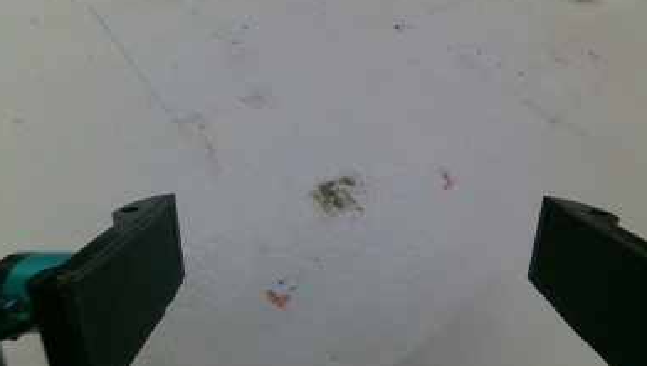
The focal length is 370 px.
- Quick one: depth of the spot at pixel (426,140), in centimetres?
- That's 19.2 cm.
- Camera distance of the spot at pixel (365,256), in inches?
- I'd say 5.8 in.
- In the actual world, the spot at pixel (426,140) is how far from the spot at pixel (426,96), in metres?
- It comes to 0.037 m.
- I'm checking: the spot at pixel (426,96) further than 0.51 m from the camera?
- No.
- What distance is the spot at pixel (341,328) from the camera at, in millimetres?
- That's 127 mm.
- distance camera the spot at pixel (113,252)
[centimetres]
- Depth: 6.3 cm.
